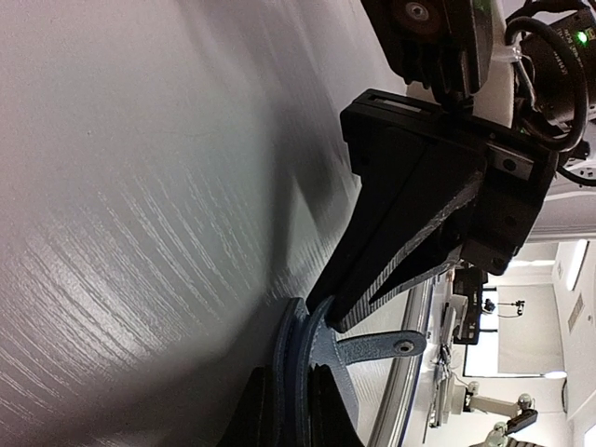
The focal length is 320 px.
(1) please estimate depth for the point at (x=512, y=278)
Give it in cm. Format: JSON
Solution: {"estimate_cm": 487.2}
(2) I'd like to know which is nearer the camera: the point at (x=398, y=388) or the stacked blue layers at pixel (x=334, y=354). Format: JSON
Solution: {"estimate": "stacked blue layers at pixel (x=334, y=354)"}
(3) Give me the range from the camera to the point at (x=535, y=281). Give it in cm. Format: JSON
Solution: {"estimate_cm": 456.7}
